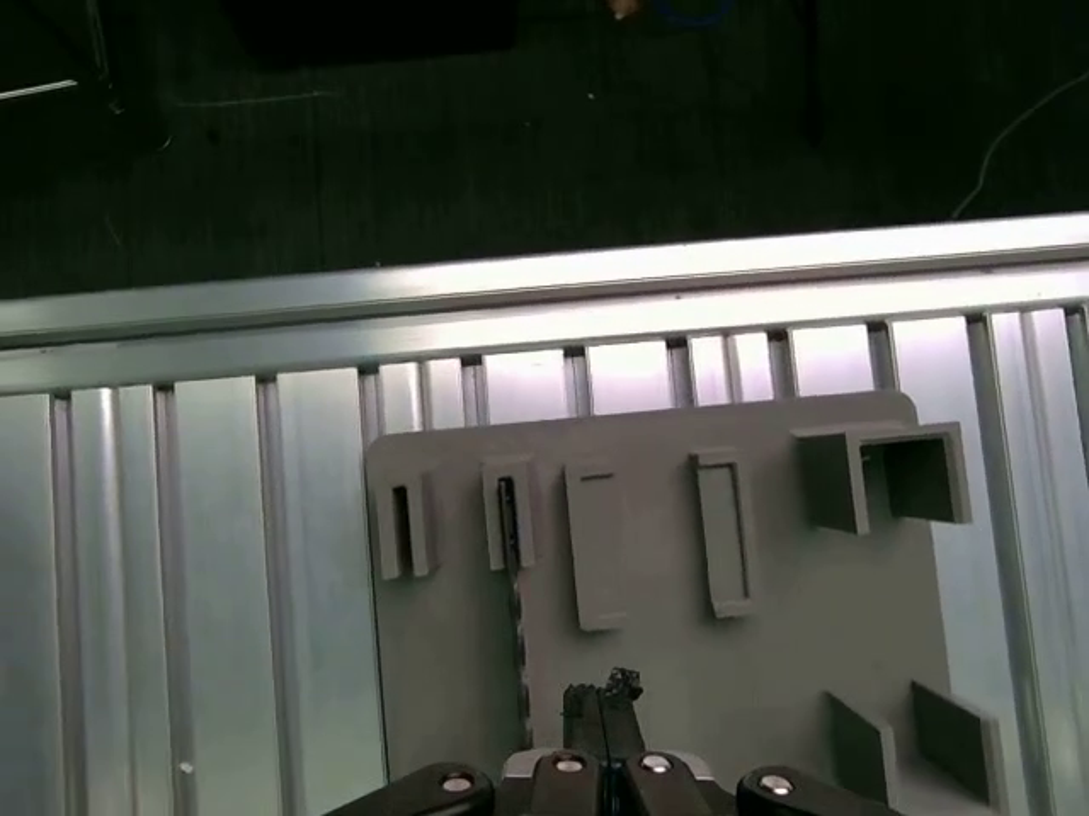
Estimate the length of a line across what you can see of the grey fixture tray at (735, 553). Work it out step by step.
Real span ≈ 20.7 cm
Edge pixels: (380, 647), (938, 602)
Apparent span = sqrt((938 - 380)^2 + (647 - 602)^2) = 560 px
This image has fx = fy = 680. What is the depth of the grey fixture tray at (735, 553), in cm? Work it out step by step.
Distance from the camera = focal length * real span / apparent span = 680 * 20.7 / 560 = 25.1 cm
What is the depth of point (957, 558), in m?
0.255
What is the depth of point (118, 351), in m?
0.253
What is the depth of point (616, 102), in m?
1.085
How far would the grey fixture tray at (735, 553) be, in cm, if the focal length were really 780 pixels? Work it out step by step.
Distance from the camera = focal length * real span / apparent span = 780 * 20.7 / 560 = 28.8 cm
